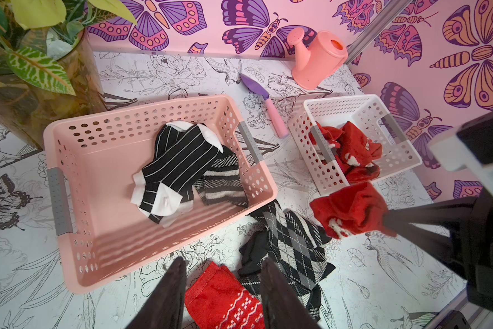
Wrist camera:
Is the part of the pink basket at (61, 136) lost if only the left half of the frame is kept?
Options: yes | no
no
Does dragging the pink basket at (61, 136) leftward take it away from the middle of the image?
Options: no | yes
yes
